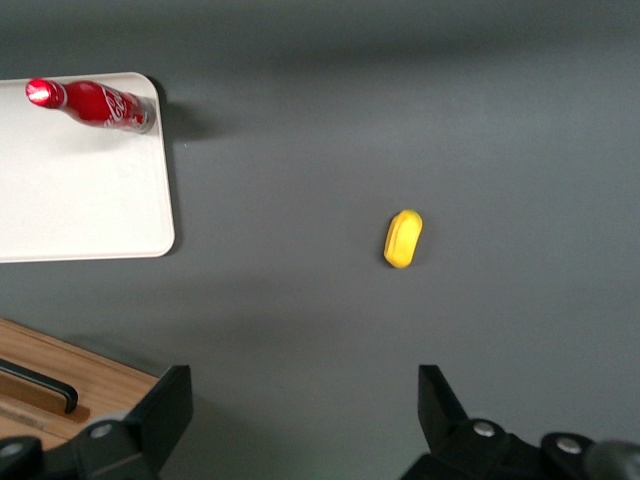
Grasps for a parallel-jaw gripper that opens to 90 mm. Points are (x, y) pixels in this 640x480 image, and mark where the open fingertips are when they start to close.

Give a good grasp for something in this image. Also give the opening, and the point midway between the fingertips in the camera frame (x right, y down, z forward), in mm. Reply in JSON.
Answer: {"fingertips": [[61, 133], [77, 66]], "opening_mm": 74, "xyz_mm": [-274, -151, 410]}

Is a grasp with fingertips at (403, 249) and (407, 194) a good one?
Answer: No

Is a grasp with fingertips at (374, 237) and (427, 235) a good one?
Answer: Yes

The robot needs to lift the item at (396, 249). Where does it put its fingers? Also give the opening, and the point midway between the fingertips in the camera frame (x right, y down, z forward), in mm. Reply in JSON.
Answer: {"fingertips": [[381, 232], [419, 241]], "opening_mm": 58, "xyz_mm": [110, -5, 561]}

